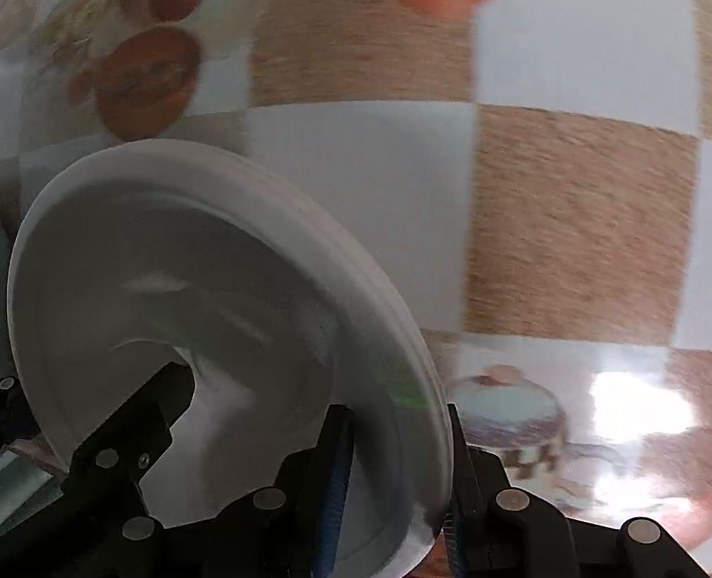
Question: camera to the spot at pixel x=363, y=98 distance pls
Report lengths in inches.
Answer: Its depth is about 5 inches.

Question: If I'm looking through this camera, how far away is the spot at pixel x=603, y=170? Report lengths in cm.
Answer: Close to 11 centimetres.

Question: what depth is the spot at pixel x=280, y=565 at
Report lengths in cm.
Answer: Somewhere near 6 centimetres.

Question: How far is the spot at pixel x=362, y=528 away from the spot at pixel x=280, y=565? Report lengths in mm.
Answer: Straight line: 53 millimetres.

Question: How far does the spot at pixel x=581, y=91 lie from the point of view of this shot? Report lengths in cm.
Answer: About 11 centimetres.

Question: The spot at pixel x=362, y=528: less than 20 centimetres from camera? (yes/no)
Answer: yes

